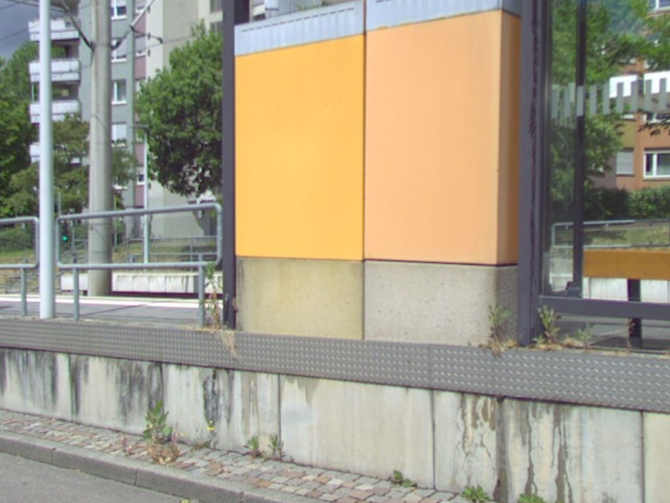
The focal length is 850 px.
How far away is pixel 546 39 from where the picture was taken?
4583 millimetres

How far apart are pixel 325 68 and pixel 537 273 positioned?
1843mm

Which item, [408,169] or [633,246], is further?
[408,169]

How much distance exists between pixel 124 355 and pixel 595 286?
3.79m

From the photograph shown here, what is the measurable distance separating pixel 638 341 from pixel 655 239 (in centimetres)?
52

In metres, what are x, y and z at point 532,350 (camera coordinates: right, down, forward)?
(1.04, 0.50, 4.47)

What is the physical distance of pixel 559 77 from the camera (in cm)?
459

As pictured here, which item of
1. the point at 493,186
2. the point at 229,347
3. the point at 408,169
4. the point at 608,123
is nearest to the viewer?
the point at 608,123

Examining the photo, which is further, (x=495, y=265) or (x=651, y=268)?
(x=495, y=265)

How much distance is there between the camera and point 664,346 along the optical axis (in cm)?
415

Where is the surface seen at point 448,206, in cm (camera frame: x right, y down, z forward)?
(64, -25, 481)

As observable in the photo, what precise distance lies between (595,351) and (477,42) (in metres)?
1.72

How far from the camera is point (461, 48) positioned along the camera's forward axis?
15.6 feet

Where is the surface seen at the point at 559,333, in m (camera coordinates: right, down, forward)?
(1.20, 0.42, 4.56)

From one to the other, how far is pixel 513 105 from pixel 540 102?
18 centimetres

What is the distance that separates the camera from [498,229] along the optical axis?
4620mm

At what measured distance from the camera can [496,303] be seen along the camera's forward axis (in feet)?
15.3

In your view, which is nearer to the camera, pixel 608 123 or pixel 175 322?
pixel 608 123

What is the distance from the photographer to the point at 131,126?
55841mm

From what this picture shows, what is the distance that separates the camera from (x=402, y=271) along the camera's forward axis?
5.04m

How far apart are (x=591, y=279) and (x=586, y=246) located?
202 millimetres

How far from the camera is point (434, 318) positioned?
4850mm

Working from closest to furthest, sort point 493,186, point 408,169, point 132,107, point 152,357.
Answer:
point 493,186 < point 408,169 < point 152,357 < point 132,107
